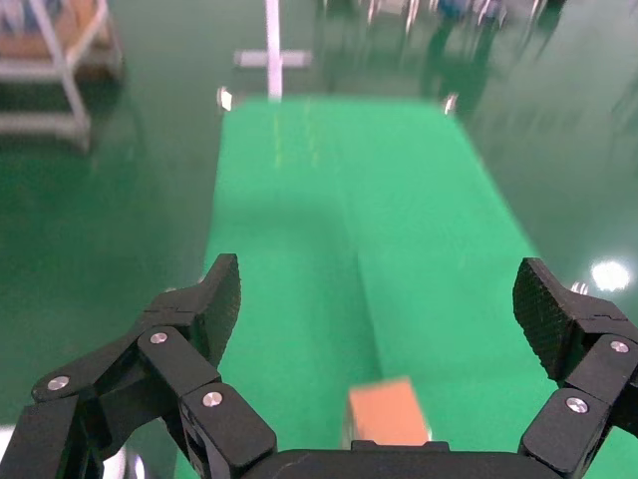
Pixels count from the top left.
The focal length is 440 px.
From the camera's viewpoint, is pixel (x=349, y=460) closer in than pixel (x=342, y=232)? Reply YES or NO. YES
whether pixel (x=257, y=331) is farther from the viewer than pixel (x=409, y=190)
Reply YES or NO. NO
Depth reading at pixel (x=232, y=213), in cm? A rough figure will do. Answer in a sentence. Relative to the camera, pixel (x=232, y=213) sits at a depth of 95 centimetres.
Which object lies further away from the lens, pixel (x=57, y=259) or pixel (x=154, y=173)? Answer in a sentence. Seen from the camera, of pixel (x=57, y=259) and pixel (x=154, y=173) the further one is pixel (x=154, y=173).
